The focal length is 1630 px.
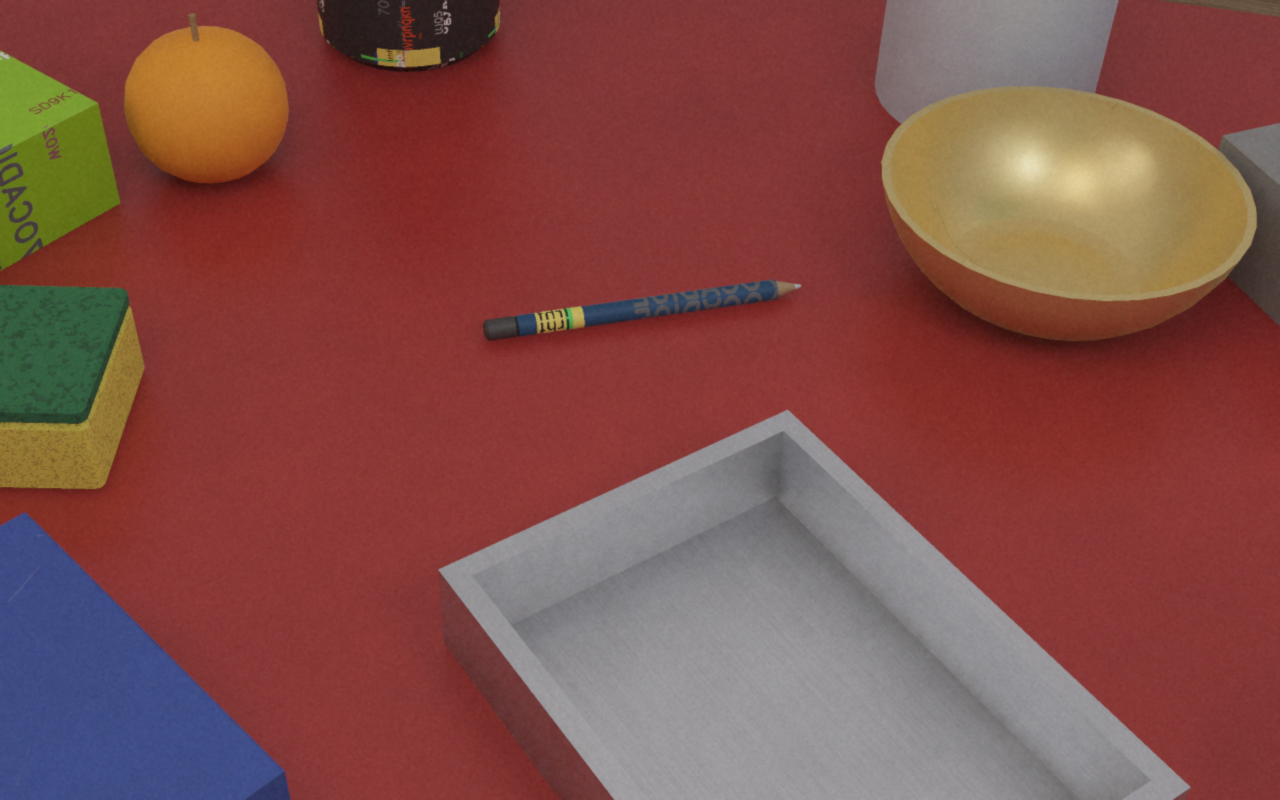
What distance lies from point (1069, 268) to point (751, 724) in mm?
243

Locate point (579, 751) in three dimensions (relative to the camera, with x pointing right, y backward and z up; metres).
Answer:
(-0.015, -0.403, -0.087)

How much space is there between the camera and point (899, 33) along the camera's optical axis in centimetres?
65.8

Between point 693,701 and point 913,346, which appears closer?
point 693,701

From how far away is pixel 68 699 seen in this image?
38.5cm

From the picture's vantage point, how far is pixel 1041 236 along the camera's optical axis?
615 mm

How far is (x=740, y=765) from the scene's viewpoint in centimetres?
43.6

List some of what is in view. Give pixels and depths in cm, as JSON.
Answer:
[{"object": "bowl", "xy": [1064, 210], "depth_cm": 62.1}]

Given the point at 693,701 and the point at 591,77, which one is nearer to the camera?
the point at 693,701

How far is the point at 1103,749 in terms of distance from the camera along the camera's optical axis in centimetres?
41.4

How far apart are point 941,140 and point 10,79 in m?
0.344

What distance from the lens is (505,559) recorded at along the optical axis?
0.449 meters

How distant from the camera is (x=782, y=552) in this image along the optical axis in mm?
493

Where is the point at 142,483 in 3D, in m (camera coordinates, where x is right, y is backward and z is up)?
(-0.156, -0.510, -0.026)

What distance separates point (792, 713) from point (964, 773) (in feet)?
0.159

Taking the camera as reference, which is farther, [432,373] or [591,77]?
[591,77]

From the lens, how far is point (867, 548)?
18.71 inches

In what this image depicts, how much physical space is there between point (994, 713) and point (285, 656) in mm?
199
